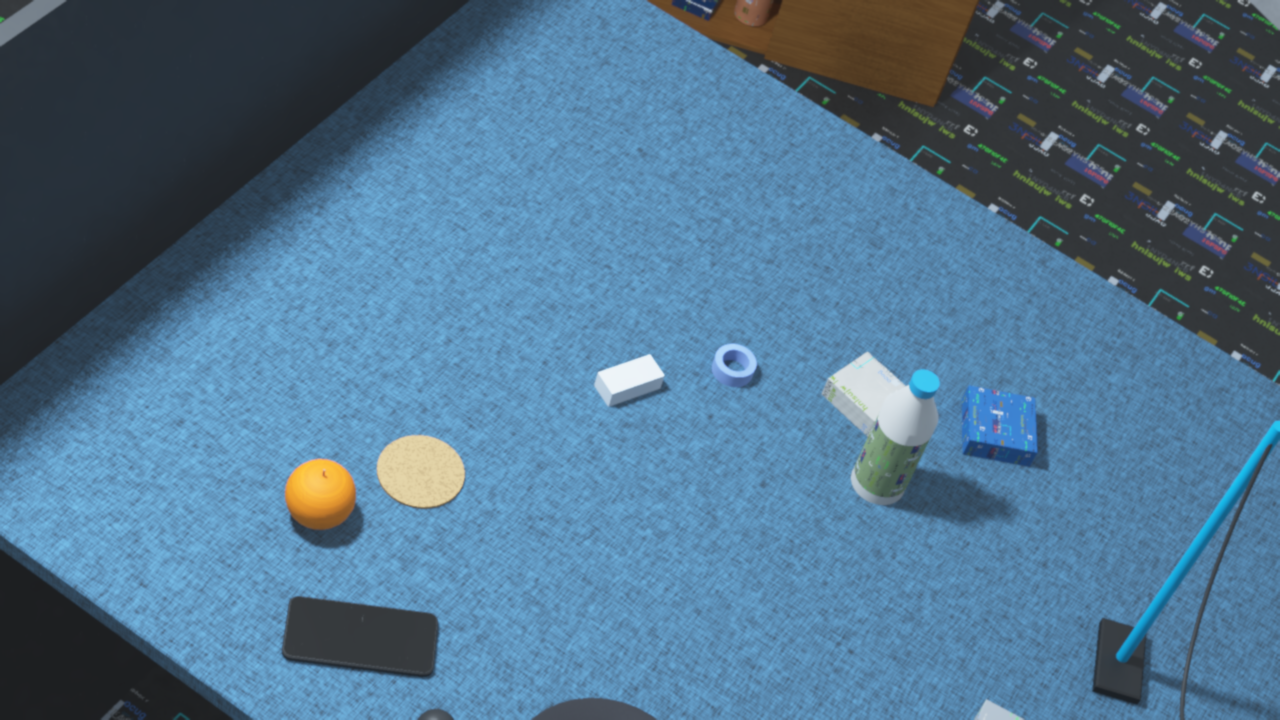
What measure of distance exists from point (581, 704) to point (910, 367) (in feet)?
2.095

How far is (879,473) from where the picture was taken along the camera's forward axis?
2495 millimetres

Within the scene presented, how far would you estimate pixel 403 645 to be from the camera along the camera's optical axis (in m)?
2.294

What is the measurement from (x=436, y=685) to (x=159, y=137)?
649mm

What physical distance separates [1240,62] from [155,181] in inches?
111.33

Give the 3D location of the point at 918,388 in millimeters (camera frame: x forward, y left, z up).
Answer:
(2403, -295, -30)

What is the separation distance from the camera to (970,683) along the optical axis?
2.409 metres

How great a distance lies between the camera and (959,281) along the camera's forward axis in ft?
9.103

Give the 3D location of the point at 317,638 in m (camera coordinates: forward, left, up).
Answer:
(2.280, 0.324, -0.279)

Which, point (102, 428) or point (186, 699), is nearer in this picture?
point (102, 428)

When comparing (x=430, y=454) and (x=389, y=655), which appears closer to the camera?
(x=389, y=655)

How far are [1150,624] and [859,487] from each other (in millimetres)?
353

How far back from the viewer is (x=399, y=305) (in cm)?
258.0

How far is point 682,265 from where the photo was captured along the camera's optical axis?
270.2 cm

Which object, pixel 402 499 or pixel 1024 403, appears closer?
pixel 402 499

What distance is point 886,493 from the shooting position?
2518 mm

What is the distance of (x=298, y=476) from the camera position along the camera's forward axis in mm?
2335

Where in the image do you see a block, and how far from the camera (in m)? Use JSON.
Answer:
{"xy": [629, 380], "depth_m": 2.546}
